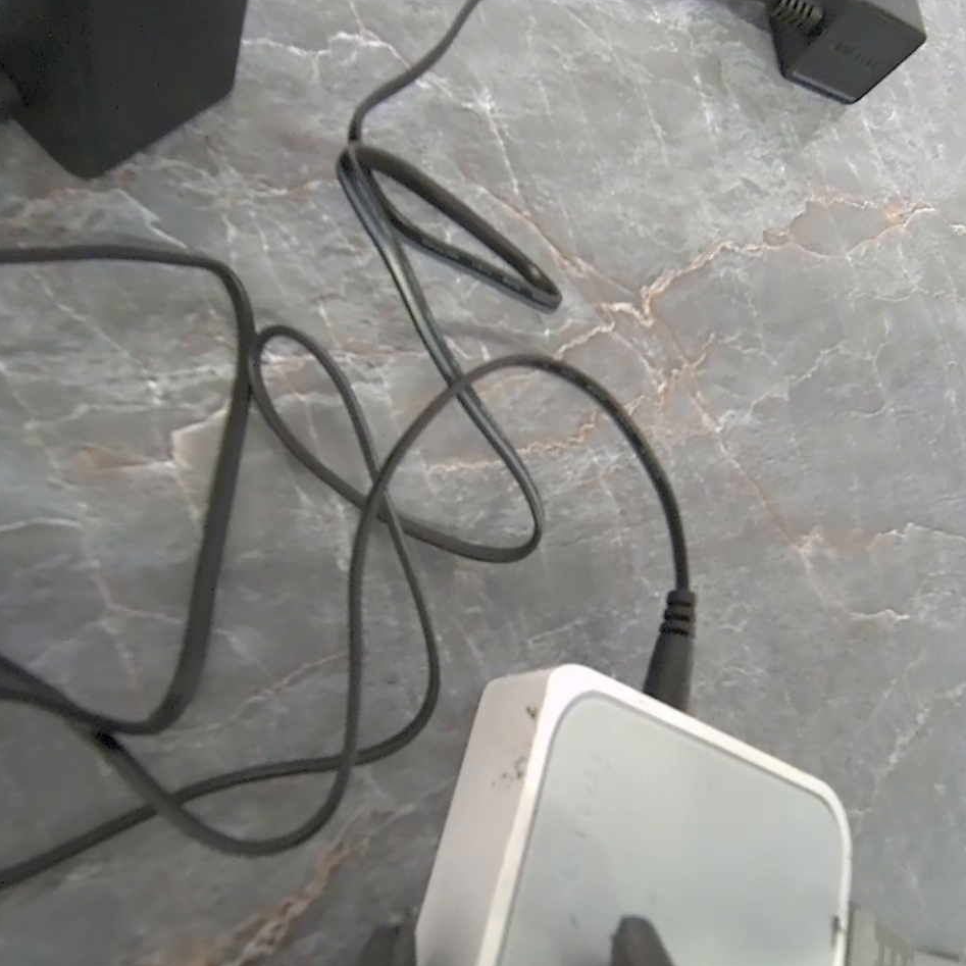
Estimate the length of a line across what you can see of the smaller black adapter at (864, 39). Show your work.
Physical size ≈ 4.2 cm
Edges: (774, 39), (924, 39)
Apparent size = 924 - 774 = 150 px
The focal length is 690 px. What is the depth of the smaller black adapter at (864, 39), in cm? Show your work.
Distance from the camera = focal length × physical size / apparent size = 690 × 4.2 / 150 = 19.3 cm
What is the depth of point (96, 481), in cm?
9.9
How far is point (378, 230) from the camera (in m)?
0.129
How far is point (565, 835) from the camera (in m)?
0.095
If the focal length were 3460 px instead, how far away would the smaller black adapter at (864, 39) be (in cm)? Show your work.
Distance from the camera = focal length × physical size / apparent size = 3460 × 4.2 / 150 = 96.9 cm
